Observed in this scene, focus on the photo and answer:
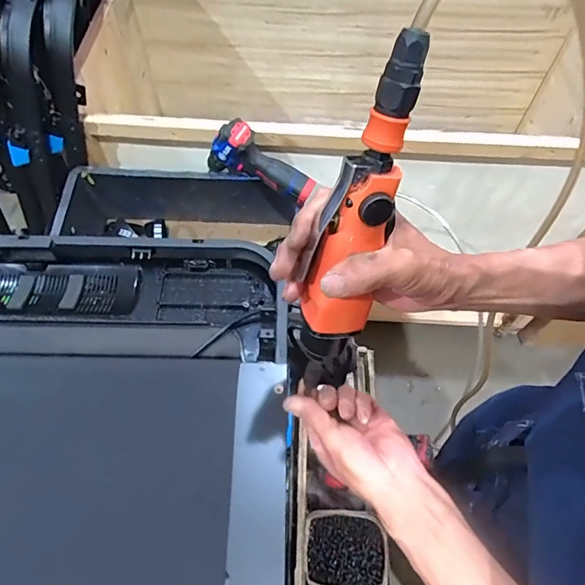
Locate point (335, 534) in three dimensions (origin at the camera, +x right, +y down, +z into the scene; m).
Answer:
(0.066, 0.374, 0.664)

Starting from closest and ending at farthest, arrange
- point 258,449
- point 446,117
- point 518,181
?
point 258,449 < point 518,181 < point 446,117

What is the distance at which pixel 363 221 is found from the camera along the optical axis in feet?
0.929

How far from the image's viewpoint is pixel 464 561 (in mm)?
340

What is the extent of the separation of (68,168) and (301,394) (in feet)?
2.467

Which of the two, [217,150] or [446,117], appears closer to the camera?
[217,150]

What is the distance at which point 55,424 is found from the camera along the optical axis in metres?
0.637

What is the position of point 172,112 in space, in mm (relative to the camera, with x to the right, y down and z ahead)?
(-416, -624, 1502)

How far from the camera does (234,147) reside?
0.766 metres

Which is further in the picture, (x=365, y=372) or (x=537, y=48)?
(x=537, y=48)

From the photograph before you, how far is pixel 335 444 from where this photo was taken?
1.293 ft

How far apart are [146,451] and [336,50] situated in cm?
118.0

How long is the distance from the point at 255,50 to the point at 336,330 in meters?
1.199

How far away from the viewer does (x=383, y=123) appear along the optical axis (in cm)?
25.0

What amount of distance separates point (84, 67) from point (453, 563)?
1092 millimetres

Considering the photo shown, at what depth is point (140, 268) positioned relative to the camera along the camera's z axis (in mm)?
618

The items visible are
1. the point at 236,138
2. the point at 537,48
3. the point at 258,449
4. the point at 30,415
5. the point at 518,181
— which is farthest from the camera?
the point at 537,48

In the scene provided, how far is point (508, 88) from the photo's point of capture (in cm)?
138.7

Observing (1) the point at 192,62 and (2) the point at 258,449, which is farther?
(1) the point at 192,62

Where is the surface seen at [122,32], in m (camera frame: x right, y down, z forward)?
(-0.438, -0.669, 1.113)

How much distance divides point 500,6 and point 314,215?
4.152 feet

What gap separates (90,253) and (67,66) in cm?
36.7

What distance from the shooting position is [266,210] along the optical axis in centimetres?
97.6
